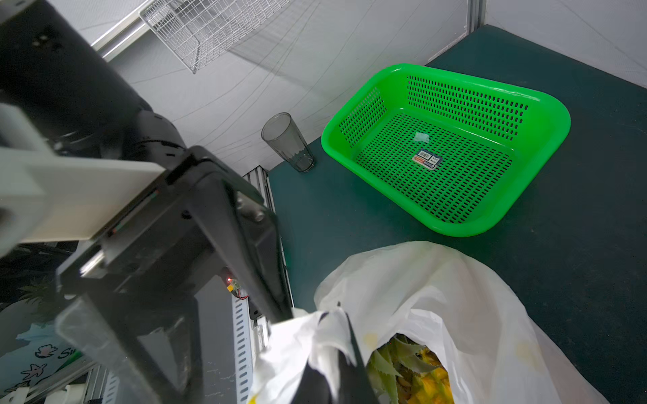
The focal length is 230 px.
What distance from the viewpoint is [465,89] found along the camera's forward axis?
43.9 cm

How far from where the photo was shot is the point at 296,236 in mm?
539

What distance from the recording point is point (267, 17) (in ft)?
1.57

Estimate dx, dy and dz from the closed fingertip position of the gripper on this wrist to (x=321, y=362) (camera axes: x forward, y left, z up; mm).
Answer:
(-23, 4, 1)

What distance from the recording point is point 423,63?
68.0 centimetres

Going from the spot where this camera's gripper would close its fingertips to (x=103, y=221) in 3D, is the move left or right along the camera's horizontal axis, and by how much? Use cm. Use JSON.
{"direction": "left", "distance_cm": 10.7}

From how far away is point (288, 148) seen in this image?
55.3 centimetres

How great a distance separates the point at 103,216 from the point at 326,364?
0.375 feet

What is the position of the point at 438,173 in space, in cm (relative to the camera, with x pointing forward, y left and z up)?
(46.6, -21.9, 4.6)

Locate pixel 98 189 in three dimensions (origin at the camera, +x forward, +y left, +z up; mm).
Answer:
(90, 93, 3)

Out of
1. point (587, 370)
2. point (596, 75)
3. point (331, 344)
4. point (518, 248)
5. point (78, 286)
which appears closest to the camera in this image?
point (331, 344)

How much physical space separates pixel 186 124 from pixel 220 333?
1.548 ft

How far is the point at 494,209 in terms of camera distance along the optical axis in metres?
0.31

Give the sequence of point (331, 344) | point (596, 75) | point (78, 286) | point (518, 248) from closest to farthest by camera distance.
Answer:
1. point (331, 344)
2. point (78, 286)
3. point (518, 248)
4. point (596, 75)

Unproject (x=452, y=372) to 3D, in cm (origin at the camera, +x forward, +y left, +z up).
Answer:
(15.3, -8.1, -11.0)

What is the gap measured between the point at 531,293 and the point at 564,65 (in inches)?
18.24

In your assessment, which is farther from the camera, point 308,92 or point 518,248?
point 308,92

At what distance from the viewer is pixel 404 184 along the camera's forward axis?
0.48m

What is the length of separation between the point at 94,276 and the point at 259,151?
626 mm

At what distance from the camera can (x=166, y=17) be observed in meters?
0.42

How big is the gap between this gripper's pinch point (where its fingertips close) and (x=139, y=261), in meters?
0.10

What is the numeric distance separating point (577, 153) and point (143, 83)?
850 millimetres

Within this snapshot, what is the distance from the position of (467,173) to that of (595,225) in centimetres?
18.3

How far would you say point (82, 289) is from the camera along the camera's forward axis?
0.324ft

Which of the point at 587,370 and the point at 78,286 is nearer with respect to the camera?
the point at 78,286

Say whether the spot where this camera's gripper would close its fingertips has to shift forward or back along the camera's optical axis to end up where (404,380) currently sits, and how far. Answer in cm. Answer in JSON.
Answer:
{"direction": "forward", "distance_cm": 20.0}

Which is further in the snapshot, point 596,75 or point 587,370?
point 596,75
